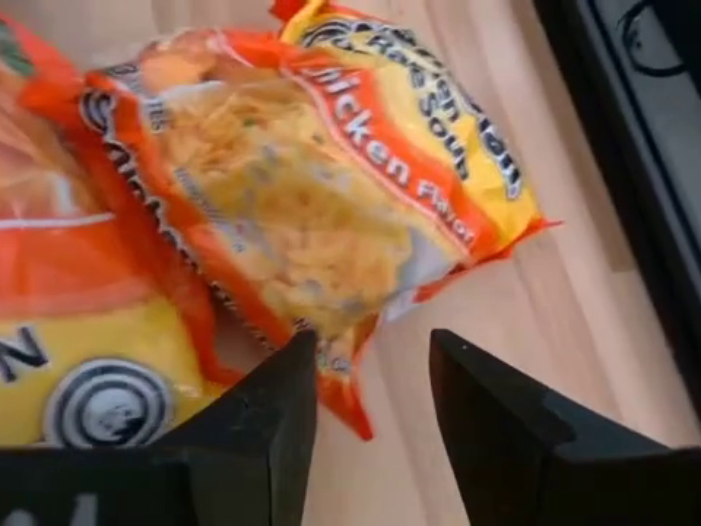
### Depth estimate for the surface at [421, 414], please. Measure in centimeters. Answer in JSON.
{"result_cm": 14.8}

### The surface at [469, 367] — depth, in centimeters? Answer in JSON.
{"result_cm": 8.3}

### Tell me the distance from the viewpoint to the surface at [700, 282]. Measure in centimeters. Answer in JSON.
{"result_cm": 20.2}

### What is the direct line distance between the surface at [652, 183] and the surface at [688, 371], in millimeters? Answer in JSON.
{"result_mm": 82}

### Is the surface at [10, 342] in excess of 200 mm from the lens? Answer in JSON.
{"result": false}

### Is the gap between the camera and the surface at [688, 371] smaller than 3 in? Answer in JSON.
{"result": false}

